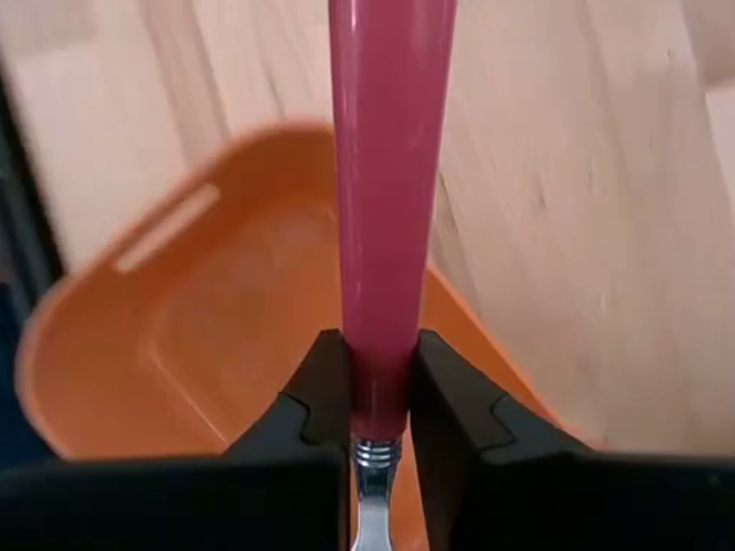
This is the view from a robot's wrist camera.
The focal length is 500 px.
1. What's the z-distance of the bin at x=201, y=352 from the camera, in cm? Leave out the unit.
24.0
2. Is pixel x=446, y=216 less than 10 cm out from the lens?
No.
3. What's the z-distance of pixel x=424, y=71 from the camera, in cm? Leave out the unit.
6.6
